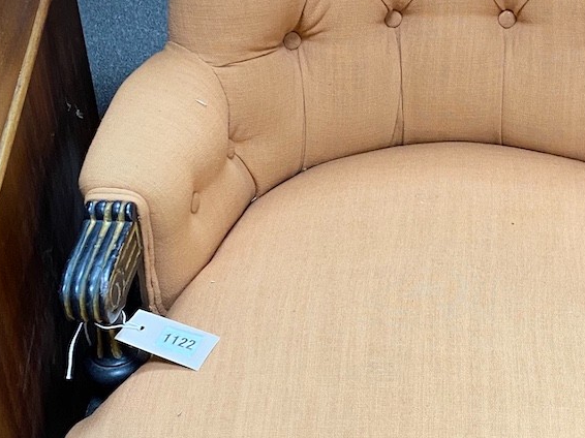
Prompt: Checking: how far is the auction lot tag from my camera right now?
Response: The auction lot tag sits 1.38 m from the camera.

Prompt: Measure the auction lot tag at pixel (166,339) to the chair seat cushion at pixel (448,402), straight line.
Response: Measured point to point, the auction lot tag at pixel (166,339) and the chair seat cushion at pixel (448,402) are 0.22 m apart.

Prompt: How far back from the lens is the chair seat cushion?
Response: The camera is separated from the chair seat cushion by 1.34 m.

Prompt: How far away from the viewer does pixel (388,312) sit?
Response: In this image, the depth of pixel (388,312) is roughly 1.40 m.

